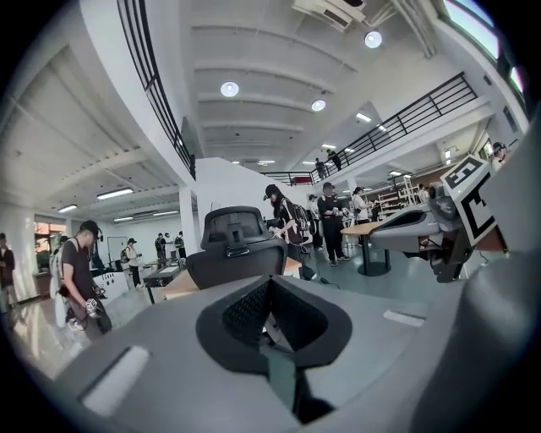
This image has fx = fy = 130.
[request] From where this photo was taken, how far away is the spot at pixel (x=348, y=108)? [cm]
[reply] 404
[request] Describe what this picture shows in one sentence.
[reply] A fisheye view of a large, bright indoor space with a black office chair, tables, several people standing around, and an upper level with black railings, seen past a grey gripper in the foreground.
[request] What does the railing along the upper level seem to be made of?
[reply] The railing seems to be made of black metal.
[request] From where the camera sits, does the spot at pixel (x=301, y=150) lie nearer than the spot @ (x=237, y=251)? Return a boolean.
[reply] false
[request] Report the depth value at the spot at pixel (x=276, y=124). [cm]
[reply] 577
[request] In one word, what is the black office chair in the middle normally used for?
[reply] Sitting
